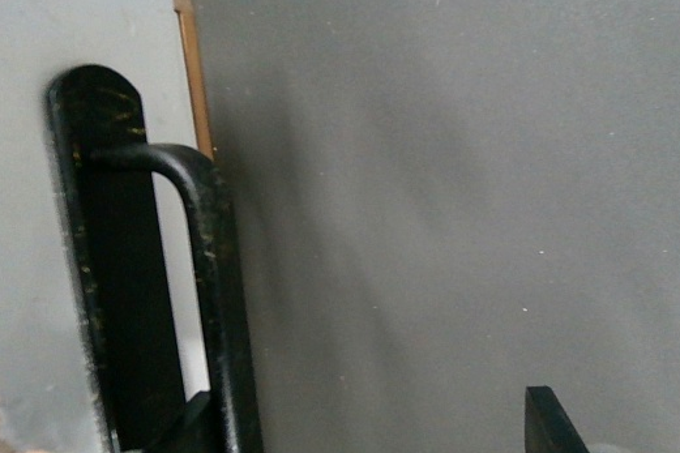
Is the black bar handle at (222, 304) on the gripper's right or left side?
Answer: left
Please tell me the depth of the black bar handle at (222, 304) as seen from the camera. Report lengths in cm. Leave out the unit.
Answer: 12.5
